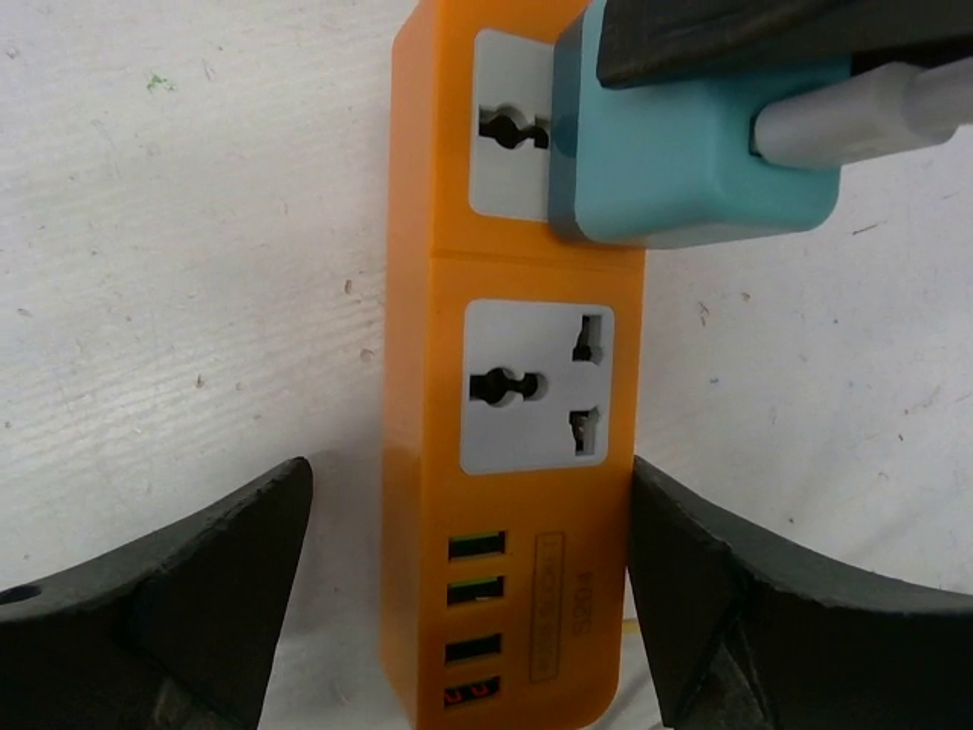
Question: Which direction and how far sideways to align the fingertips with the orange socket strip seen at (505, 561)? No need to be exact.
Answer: Right by 1 cm.

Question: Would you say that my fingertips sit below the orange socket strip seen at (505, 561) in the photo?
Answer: No.

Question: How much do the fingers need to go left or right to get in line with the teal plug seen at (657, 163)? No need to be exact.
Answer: Right by 3 cm.

